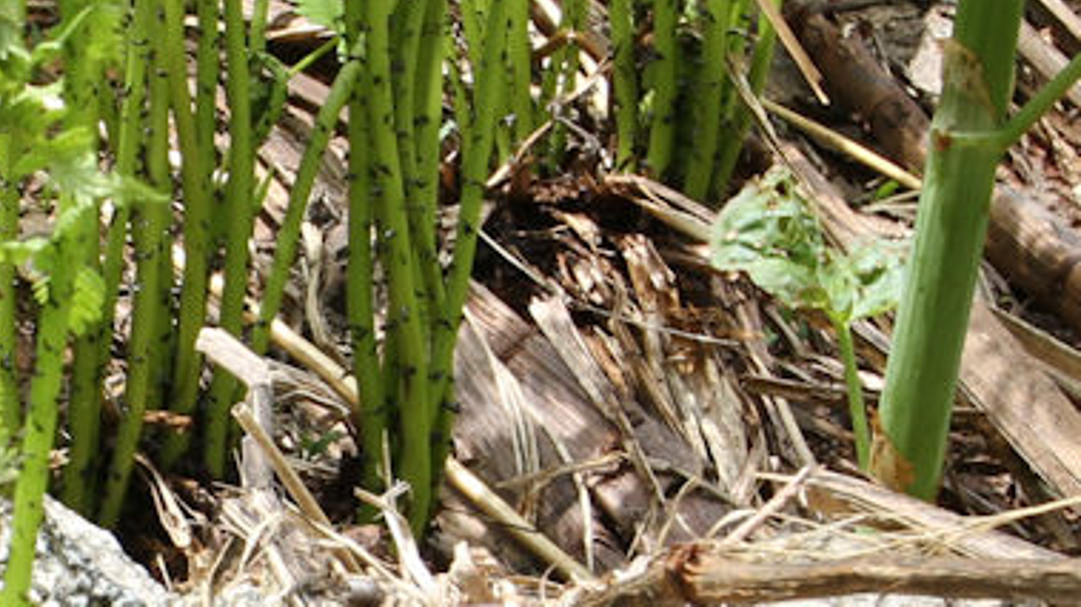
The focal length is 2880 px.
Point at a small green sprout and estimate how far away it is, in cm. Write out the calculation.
Pixel: (808, 269)
Edge pixels: (745, 186), (868, 463)
Size in pixels = √((868 - 745)² + (463 - 186)²) = 303 px
Actual size ≈ 11.4 cm
Distance from the camera = focal length · actual size / size in pixels = 2880 · 11.4 / 303 = 108.4 cm
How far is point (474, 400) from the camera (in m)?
1.142
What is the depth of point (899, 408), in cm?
104.5
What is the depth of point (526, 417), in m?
1.141
